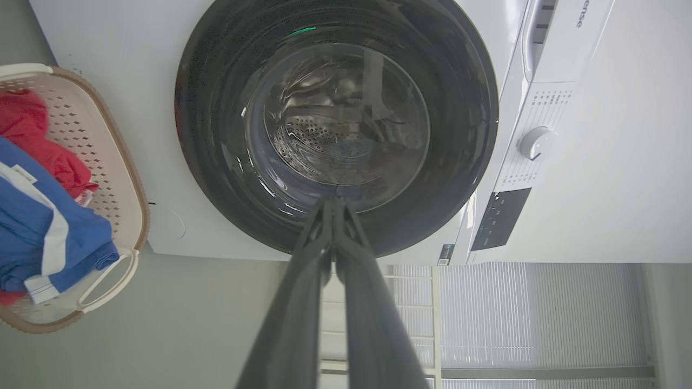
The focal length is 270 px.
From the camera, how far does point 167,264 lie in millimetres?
719

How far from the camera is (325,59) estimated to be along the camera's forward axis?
406 millimetres

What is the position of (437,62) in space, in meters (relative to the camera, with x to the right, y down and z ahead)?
(0.128, -0.171, 0.362)

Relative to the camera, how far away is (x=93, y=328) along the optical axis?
0.501 metres

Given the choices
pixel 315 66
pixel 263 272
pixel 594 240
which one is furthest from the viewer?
pixel 263 272

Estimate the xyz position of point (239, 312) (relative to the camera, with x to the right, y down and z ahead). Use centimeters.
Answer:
(-45.8, 54.9, 114.2)

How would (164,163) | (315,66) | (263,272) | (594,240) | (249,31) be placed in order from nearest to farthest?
(249,31), (315,66), (164,163), (594,240), (263,272)

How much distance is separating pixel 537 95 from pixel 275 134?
0.446 meters

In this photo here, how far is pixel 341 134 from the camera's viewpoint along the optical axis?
0.485 metres

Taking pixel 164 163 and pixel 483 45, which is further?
pixel 164 163

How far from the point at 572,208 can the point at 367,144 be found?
473mm

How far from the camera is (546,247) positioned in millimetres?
626

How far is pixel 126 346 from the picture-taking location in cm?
57.9

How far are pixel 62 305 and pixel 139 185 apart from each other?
7.74 inches

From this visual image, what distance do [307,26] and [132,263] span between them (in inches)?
17.85

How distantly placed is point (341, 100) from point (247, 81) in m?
0.152

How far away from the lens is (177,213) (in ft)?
1.825

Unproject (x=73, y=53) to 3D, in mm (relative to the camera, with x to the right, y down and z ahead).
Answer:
(-428, -211, 391)

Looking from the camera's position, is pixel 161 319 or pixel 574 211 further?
pixel 161 319

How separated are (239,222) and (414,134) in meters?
0.358

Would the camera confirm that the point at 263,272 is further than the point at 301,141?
Yes

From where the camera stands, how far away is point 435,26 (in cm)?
33.4

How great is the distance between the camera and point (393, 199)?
0.495 meters
